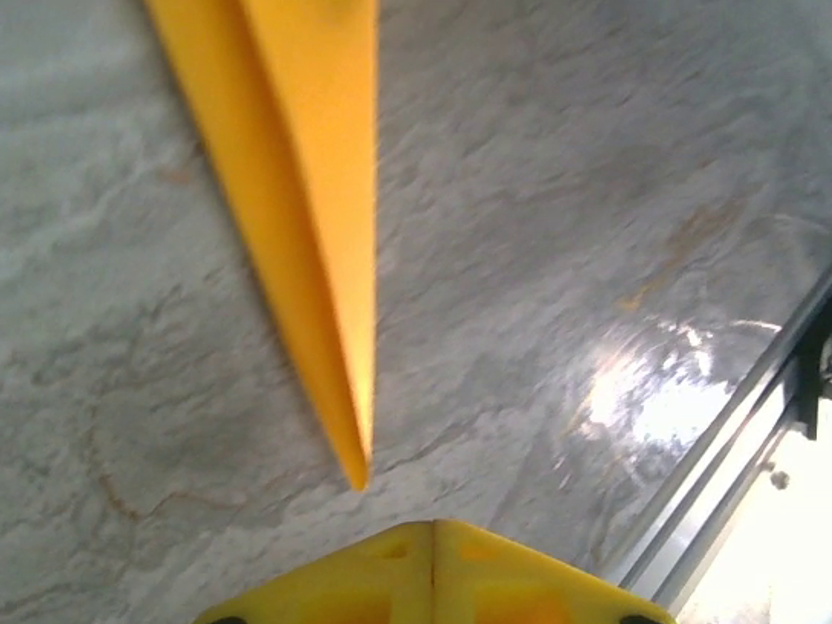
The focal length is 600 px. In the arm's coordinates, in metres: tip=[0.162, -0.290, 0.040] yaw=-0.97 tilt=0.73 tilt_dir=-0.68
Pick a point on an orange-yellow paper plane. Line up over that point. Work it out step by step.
Orange-yellow paper plane: at (268, 42)
Spot straight below the gripper: (325, 481)
Error right in the picture ≈ -0.011 m
Error up in the picture ≈ 0.076 m
Picture right, in the arm's axes = (cos(yaw), sin(yaw)) = (cos(-0.97), sin(-0.97)) = (0.565, -0.825)
Picture up, in the arm's axes = (-sin(yaw), cos(yaw)) = (0.825, 0.565)
Move = error right × picture right + error up × picture up = -0.011 × (0.565, -0.825) + 0.076 × (0.825, 0.565) = (0.056, 0.052) m
New position = tip + move = (0.162, -0.290) + (0.056, 0.052) = (0.218, -0.238) m
Distance to move = √(0.056² + 0.052²) = 0.076 m
Lined up before the move (within 0.02 m)? 0.076 ≥ 0.02, so no
